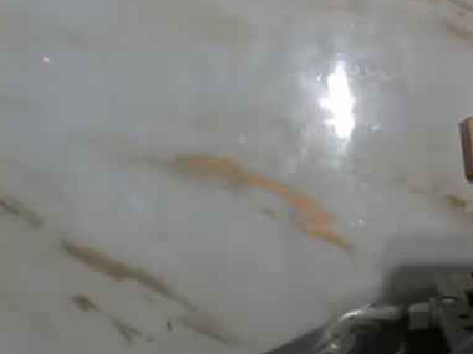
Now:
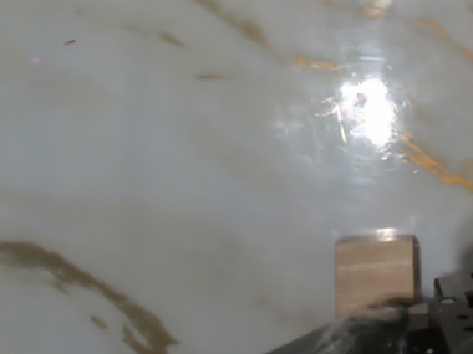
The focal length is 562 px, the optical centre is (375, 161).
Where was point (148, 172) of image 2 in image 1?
[297, 87]
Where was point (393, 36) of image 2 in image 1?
out of view
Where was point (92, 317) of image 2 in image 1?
[263, 208]
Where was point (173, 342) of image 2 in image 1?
[332, 220]
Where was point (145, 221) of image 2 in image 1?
[298, 127]
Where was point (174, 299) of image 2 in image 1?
[330, 187]
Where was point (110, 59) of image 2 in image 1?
out of view
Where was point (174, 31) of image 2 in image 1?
out of view
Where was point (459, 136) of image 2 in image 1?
out of view
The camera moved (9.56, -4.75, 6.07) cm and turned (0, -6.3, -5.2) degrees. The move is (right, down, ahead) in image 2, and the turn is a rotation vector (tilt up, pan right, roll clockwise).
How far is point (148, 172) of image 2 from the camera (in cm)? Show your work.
In image 1: (297, 87)
Lens distortion: small
Without the rotation = (297, 87) rotated by (0, 6.3, 5.2) degrees = (366, 84)
Disparity in x = 366 − 148 = 218 px
Pixels from centre = 366 − 375 = -9 px
Depth = (focal length × move right − pixels from centre × move ahead) / disparity = (562 × 9.56 − (-9) × 6.07) / 218 = (5372.72 − (-54.63)) / 218 = 5427.35 / 218 = 24.9 cm
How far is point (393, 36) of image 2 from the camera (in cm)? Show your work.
In image 1: out of view, so can't triangulate
Depth ≈ 24.6 cm
